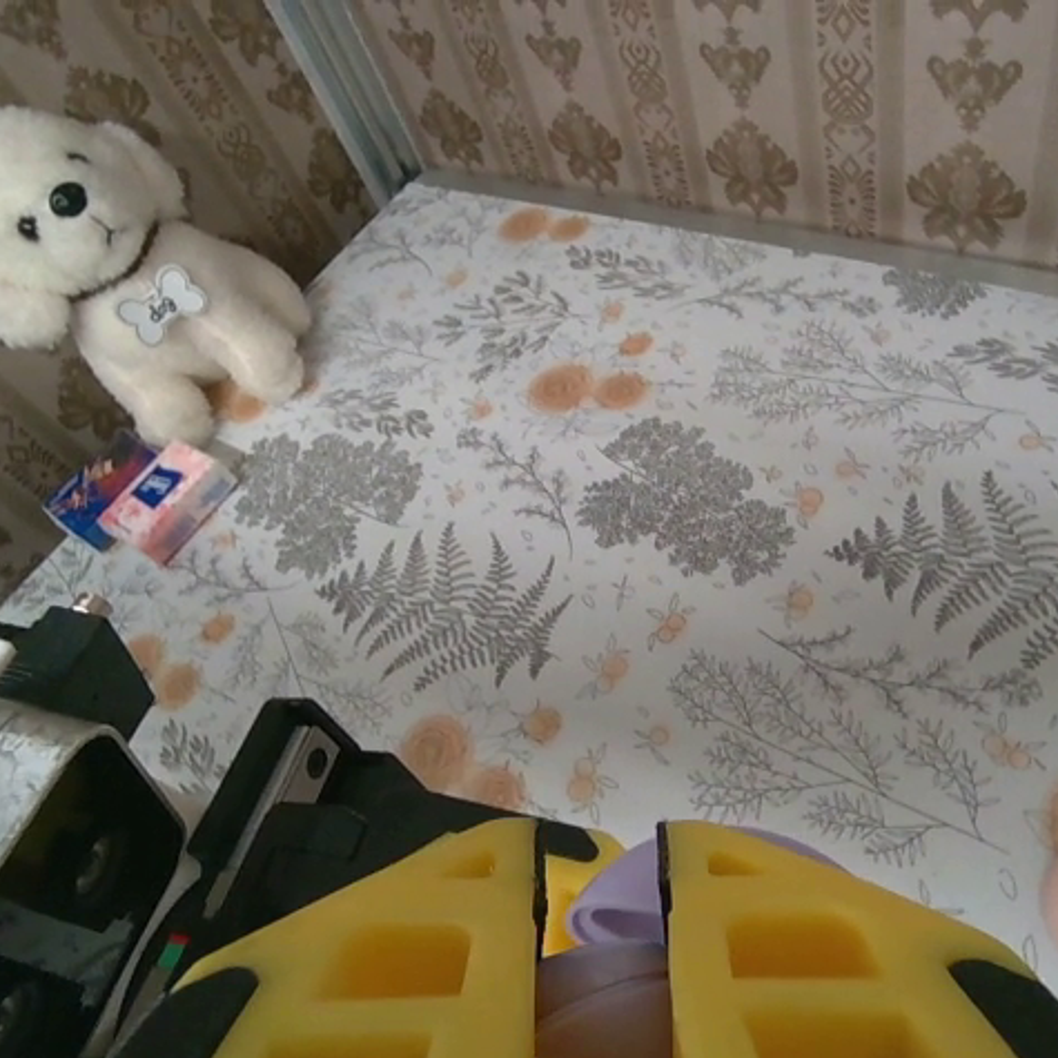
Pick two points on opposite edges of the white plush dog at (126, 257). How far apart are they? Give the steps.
True size ≈ 13.4 cm
Edges: (43, 346), (182, 199)
Apparent size = √((182 − 43)² + (346 − 199)²) = 202 px
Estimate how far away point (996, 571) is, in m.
0.397
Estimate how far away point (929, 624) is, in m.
0.391
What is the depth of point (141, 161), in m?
0.558
